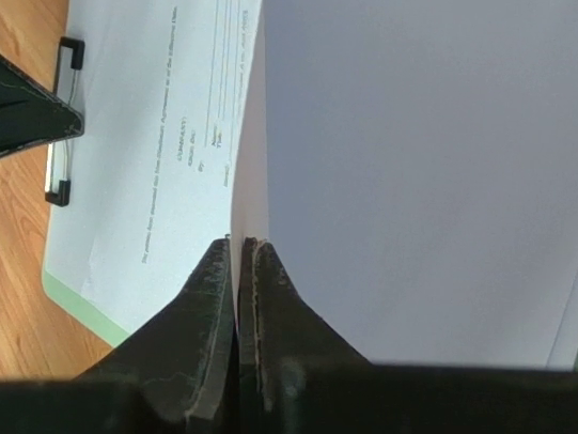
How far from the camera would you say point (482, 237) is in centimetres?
21.3

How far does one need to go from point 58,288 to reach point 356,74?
0.848 feet

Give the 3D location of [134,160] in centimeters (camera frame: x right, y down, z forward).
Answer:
(-7.9, -2.9, 34.3)

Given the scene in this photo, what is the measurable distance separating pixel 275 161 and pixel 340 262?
49mm

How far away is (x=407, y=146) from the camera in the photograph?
228 millimetres

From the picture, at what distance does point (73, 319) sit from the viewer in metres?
0.406

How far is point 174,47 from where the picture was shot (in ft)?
1.022

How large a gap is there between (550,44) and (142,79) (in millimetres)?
202

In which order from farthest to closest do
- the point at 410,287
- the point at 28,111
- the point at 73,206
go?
1. the point at 73,206
2. the point at 28,111
3. the point at 410,287

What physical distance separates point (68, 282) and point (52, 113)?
0.108m

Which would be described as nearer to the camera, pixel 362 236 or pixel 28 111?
pixel 362 236

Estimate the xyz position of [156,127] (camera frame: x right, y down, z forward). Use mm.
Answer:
(-64, -43, 327)

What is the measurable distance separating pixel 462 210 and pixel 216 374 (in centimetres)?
15.2

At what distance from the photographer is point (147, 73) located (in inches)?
12.96

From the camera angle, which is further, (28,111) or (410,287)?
(28,111)

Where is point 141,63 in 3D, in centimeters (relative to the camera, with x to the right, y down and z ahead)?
(-7.3, -7.6, 33.1)

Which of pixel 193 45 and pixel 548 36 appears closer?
pixel 548 36

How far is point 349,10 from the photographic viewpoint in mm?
239

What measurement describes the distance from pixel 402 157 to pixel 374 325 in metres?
0.060

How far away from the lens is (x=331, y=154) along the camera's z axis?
0.824 ft

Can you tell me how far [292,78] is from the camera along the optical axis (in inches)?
10.31

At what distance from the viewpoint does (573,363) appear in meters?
0.198

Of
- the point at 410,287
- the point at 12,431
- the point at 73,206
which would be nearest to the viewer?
the point at 12,431
